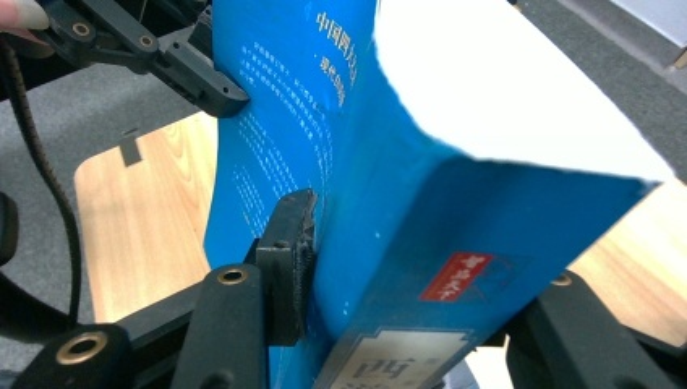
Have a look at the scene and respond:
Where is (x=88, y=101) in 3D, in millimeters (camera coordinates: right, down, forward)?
(-985, -366, 1354)

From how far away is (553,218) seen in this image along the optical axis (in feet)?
0.146

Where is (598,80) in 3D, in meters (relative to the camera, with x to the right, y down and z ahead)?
(0.888, -0.398, 1.203)

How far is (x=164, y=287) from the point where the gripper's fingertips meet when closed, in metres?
0.321

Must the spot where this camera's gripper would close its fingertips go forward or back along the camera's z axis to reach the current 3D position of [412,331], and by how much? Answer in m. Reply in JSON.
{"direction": "back", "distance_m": 0.048}

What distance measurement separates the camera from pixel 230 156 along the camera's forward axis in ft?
0.662

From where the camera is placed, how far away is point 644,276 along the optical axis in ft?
1.072

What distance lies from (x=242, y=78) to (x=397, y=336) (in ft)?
0.474

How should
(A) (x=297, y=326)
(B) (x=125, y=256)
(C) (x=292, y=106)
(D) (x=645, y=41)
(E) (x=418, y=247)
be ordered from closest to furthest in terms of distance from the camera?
(E) (x=418, y=247)
(A) (x=297, y=326)
(C) (x=292, y=106)
(B) (x=125, y=256)
(D) (x=645, y=41)

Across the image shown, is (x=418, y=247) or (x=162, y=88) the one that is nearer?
(x=418, y=247)

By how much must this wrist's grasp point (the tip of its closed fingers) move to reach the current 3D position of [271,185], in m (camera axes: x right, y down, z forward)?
(-0.043, -0.013, 0.055)

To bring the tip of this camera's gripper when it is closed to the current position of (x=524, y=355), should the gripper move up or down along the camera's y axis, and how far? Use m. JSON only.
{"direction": "down", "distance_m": 0.021}

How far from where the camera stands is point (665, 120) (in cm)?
109.9

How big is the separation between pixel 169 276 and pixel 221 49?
271mm

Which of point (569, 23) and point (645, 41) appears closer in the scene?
point (645, 41)

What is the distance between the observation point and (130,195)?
1.354ft

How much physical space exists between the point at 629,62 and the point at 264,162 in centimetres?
156.1

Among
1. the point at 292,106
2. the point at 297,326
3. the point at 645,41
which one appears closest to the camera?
the point at 297,326

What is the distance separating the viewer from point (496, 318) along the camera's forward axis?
64 mm

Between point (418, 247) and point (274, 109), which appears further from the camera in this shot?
point (274, 109)

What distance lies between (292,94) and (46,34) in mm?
99

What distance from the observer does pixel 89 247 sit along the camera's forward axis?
0.384 meters

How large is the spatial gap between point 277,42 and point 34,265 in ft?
4.415

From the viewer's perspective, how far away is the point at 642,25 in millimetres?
1222

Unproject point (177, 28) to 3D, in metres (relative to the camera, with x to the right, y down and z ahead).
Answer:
(-0.088, -0.089, 0.186)

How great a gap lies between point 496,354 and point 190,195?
356 millimetres

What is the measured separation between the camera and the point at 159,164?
0.431 metres
